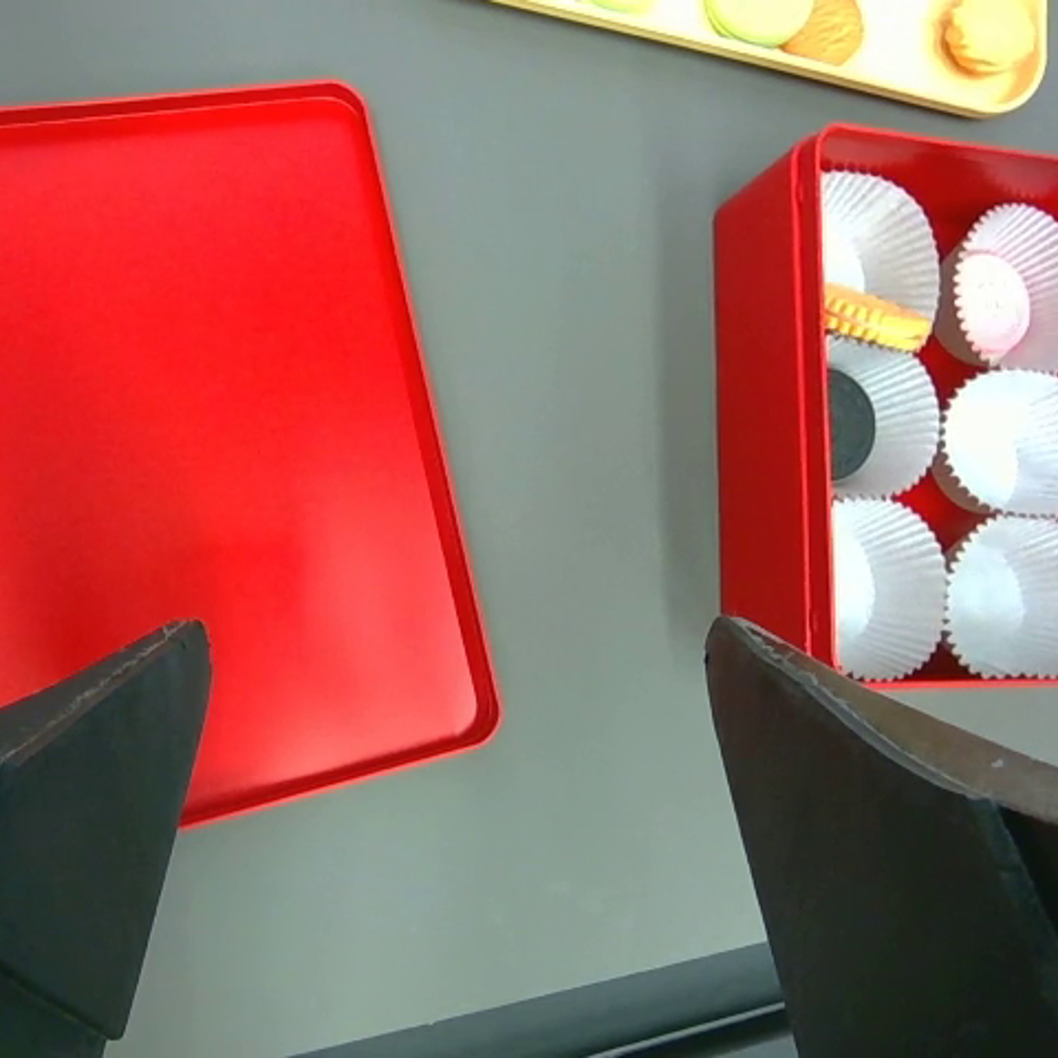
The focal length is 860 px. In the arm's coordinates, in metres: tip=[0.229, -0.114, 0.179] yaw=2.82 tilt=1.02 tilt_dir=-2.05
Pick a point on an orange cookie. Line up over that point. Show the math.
Orange cookie: pixel (832, 34)
Where the gripper would land: (345, 641)
Offset right in the picture ≈ 0.202 m
Offset up in the picture ≈ 0.259 m
Picture right, in the arm's axes = (cos(yaw), sin(yaw)) = (cos(2.82), sin(2.82)) = (-0.949, 0.316)
Picture up, in the arm's axes = (-sin(yaw), cos(yaw)) = (-0.316, -0.949)
Move = offset right · picture right + offset up · picture up = 0.202 · (-0.949, 0.316) + 0.259 · (-0.316, -0.949) = (-0.274, -0.182) m
Target = tip + move = (0.229, -0.114) + (-0.274, -0.182) = (-0.045, -0.296) m
Length of the move = √((-0.274)² + (-0.182)²) = 0.329 m
Lined up to begin with (within 0.02 m)? 0.329 ≥ 0.02, so no
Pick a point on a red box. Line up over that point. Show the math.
Red box: pixel (774, 435)
Where the gripper would land: (345, 641)
Offset right in the picture ≈ 0.151 m
Offset up in the picture ≈ 0.075 m
Picture right, in the arm's axes = (cos(yaw), sin(yaw)) = (cos(2.82), sin(2.82)) = (-0.949, 0.316)
Picture up, in the arm's axes = (-sin(yaw), cos(yaw)) = (-0.316, -0.949)
Move = offset right · picture right + offset up · picture up = 0.151 · (-0.949, 0.316) + 0.075 · (-0.316, -0.949) = (-0.167, -0.023) m
Target = tip + move = (0.229, -0.114) + (-0.167, -0.023) = (0.062, -0.137) m
Length of the move = √((-0.167)² + (-0.023)²) = 0.169 m
Lined up to begin with (within 0.02 m)? 0.169 ≥ 0.02, so no
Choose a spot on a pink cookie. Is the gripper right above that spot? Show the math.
Pink cookie: pixel (990, 287)
Where the gripper would land: (345, 641)
Offset right in the picture ≈ 0.274 m
Offset up in the picture ≈ 0.152 m
Picture right, in the arm's axes = (cos(yaw), sin(yaw)) = (cos(2.82), sin(2.82)) = (-0.949, 0.316)
Picture up, in the arm's axes = (-sin(yaw), cos(yaw)) = (-0.316, -0.949)
Move = offset right · picture right + offset up · picture up = 0.274 · (-0.949, 0.316) + 0.152 · (-0.316, -0.949) = (-0.308, -0.058) m
Target = tip + move = (0.229, -0.114) + (-0.308, -0.058) = (-0.079, -0.172) m
Length of the move = √((-0.308)² + (-0.058)²) = 0.313 m
Lined up (within 0.02 m)? 0.313 ≥ 0.02, so no
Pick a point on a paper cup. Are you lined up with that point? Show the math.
Paper cup: pixel (1023, 583)
Where the gripper would land: (345, 641)
Offset right in the picture ≈ 0.280 m
Offset up in the picture ≈ 0.025 m
Picture right, in the arm's axes = (cos(yaw), sin(yaw)) = (cos(2.82), sin(2.82)) = (-0.949, 0.316)
Picture up, in the arm's axes = (-sin(yaw), cos(yaw)) = (-0.316, -0.949)
Move = offset right · picture right + offset up · picture up = 0.280 · (-0.949, 0.316) + 0.025 · (-0.316, -0.949) = (-0.274, 0.065) m
Target = tip + move = (0.229, -0.114) + (-0.274, 0.065) = (-0.045, -0.049) m
Length of the move = √((-0.274)² + 0.065²) = 0.282 m
Lined up (within 0.02 m)? 0.282 ≥ 0.02, so no
